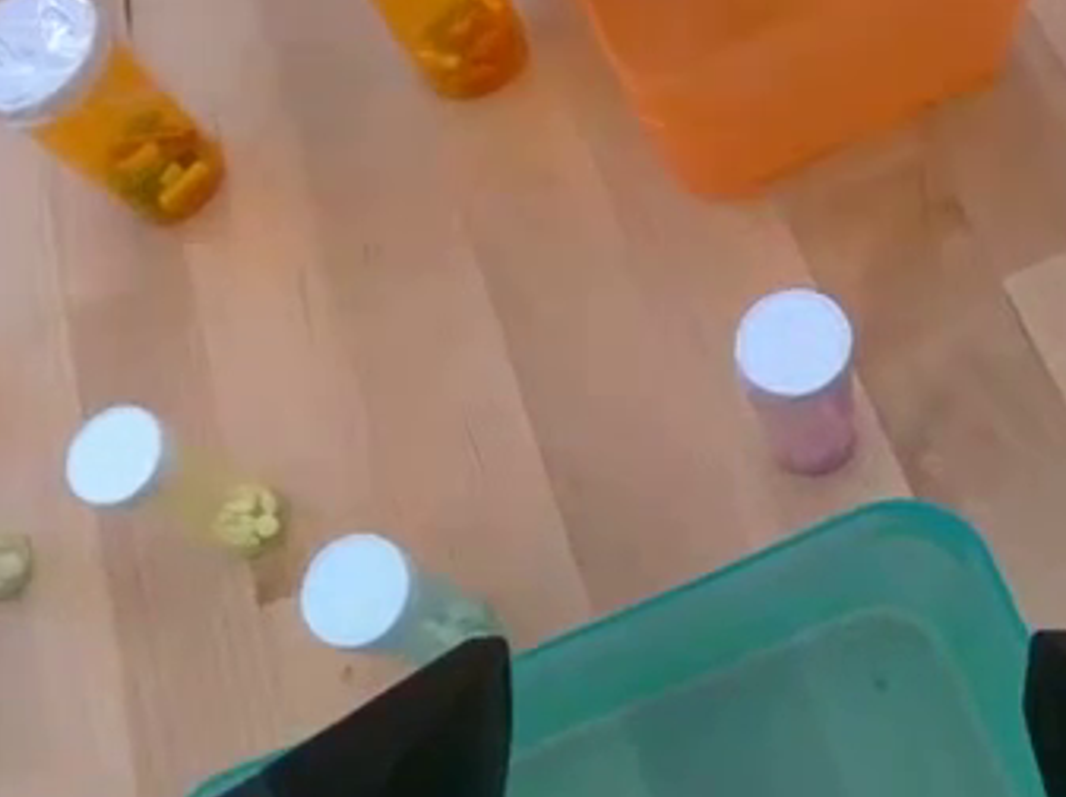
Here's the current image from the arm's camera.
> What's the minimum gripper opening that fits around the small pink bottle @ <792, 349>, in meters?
About 0.023 m.
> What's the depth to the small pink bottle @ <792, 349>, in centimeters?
The small pink bottle @ <792, 349> sits about 23.0 cm away.
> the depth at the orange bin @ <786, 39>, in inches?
Roughly 9.9 in from the viewpoint.
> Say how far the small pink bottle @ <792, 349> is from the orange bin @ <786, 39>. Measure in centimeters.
Roughly 8.4 cm.
